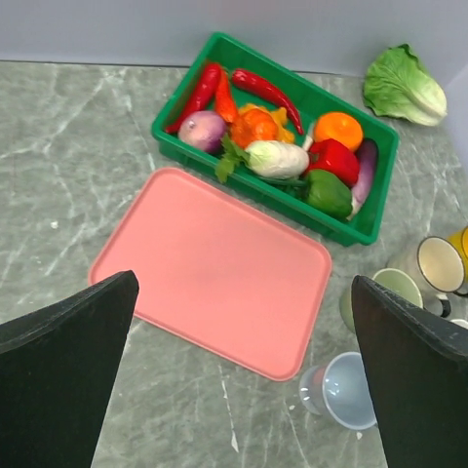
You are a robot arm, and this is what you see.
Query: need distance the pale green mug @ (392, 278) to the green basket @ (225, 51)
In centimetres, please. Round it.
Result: Close to 46 centimetres.
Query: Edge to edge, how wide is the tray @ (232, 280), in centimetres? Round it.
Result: I'd say 22 centimetres.
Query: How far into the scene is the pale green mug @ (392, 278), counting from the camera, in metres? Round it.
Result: 0.55 metres or so.
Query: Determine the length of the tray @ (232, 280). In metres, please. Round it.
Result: About 0.31 metres, I think.
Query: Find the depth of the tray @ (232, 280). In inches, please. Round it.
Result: Roughly 22 inches from the viewpoint.
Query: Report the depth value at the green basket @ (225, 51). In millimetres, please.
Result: 647 millimetres or so.
